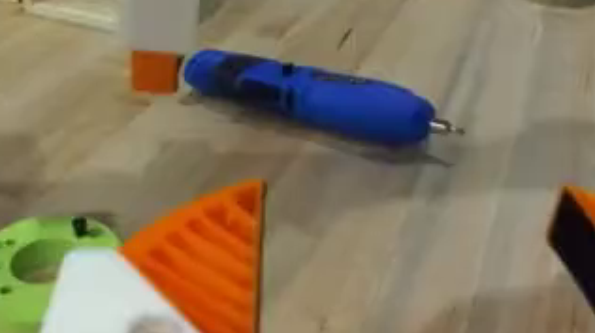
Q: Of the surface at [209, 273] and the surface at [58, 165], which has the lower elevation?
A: The surface at [58, 165]
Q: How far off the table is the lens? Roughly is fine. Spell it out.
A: Twenty-eight centimetres
